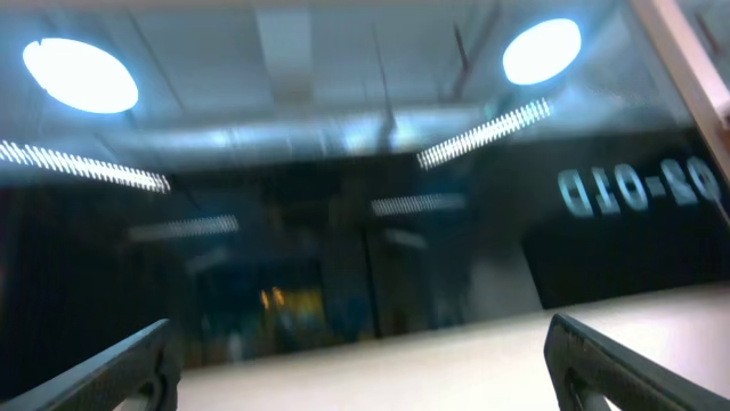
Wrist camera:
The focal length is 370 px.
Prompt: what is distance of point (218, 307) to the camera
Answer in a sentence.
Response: From the lens, point (218, 307) is about 94.8 cm away.

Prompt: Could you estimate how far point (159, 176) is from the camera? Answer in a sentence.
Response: Relative to the camera, point (159, 176) sits at a depth of 109.1 cm.

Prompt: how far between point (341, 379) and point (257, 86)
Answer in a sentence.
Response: Point (341, 379) and point (257, 86) sit about 102.4 cm from each other.

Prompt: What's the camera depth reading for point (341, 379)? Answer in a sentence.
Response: The distance from the camera to point (341, 379) comes out to 65.1 cm.

